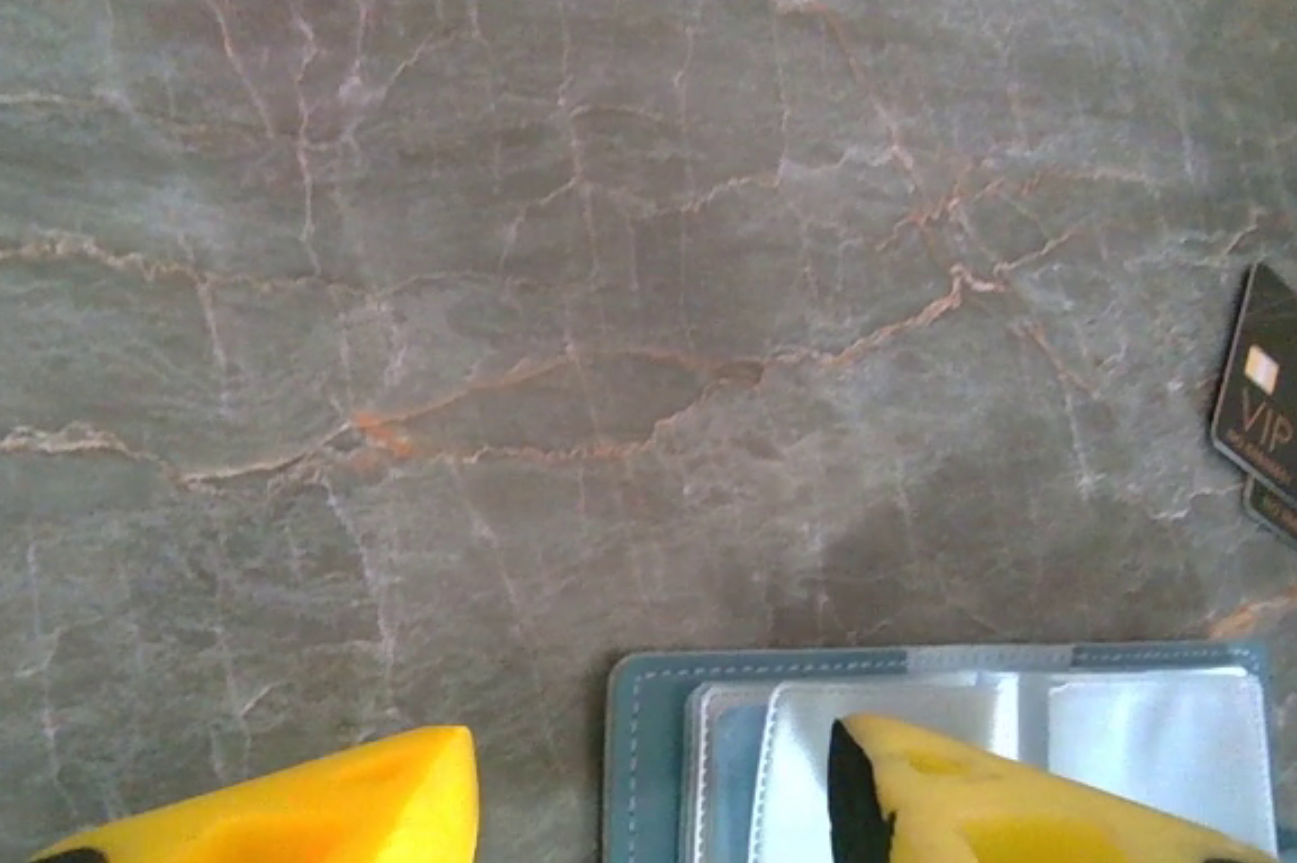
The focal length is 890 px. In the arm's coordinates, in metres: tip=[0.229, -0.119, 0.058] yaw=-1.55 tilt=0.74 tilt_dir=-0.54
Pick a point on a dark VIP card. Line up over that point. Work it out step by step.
Dark VIP card: pixel (1293, 398)
Going straight down, the gripper lands at: (513, 706)
Error right in the image: about 0.202 m
Error up in the image: about 0.062 m
Image right, in the arm's axes = (cos(yaw), sin(yaw)) = (cos(-1.55), sin(-1.55)) = (0.021, -1.000)
Image up, in the arm's axes = (-sin(yaw), cos(yaw)) = (1.000, 0.021)
Move = error right * image right + error up * image up = 0.202 * (0.021, -1.000) + 0.062 * (1.000, 0.021) = (0.066, -0.201) m
Target = tip + move = (0.229, -0.119) + (0.066, -0.201) = (0.295, -0.320) m
Length of the move = sqrt(0.066^2 + (-0.201)^2) = 0.212 m
Lined up before the move (within 0.02 m)? 0.212 >= 0.02, so no
